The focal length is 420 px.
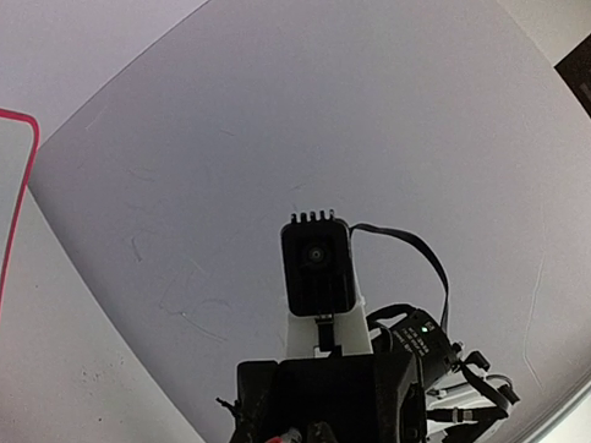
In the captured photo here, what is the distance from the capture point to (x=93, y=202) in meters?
0.74

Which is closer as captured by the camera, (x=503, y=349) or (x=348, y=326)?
(x=348, y=326)

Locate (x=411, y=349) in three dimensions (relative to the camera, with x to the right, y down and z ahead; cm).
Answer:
(8.5, 9.3, 28.6)

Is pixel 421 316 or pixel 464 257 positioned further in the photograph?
pixel 464 257

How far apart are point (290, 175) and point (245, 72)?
21.4 centimetres

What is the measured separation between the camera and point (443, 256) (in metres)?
0.69

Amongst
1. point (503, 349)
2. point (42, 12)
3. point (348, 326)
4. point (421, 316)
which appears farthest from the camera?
point (503, 349)

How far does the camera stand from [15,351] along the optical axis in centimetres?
42.2

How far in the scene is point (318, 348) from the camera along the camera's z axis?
0.751 ft

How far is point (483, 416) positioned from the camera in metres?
0.30

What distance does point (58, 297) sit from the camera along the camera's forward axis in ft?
1.91

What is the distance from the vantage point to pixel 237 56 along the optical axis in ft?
2.42

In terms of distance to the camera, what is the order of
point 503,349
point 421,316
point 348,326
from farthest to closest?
point 503,349 > point 421,316 > point 348,326

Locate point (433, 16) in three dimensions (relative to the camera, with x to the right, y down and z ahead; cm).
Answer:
(27.1, -39.9, 71.6)

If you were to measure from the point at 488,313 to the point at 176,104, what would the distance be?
688 mm

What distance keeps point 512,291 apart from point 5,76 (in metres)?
0.94

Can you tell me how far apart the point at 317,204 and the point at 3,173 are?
517 millimetres

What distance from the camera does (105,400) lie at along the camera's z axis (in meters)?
0.52

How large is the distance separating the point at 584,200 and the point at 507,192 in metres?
0.18

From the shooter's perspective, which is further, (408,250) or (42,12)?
(408,250)

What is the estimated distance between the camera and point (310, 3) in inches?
28.95

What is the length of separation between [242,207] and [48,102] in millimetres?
423

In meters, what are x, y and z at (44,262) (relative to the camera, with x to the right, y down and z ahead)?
(-0.421, 0.068, 0.611)
